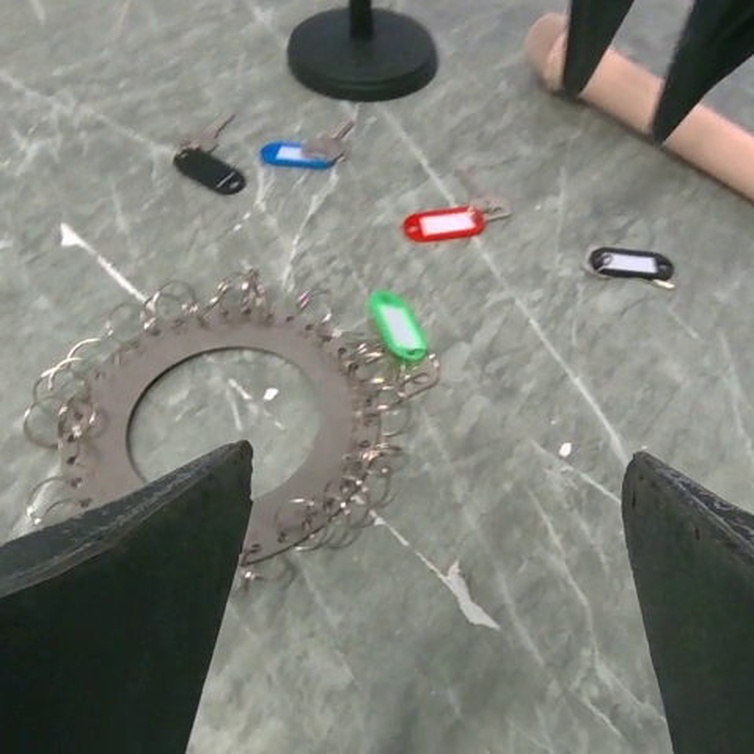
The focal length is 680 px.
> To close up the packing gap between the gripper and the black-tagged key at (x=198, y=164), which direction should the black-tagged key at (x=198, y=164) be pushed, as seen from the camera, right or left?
Right.
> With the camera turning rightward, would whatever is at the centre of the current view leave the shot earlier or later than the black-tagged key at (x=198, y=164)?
Later.
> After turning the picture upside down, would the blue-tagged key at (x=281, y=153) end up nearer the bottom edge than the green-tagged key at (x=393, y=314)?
Yes.
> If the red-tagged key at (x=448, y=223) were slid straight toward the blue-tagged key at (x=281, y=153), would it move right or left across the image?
Left.
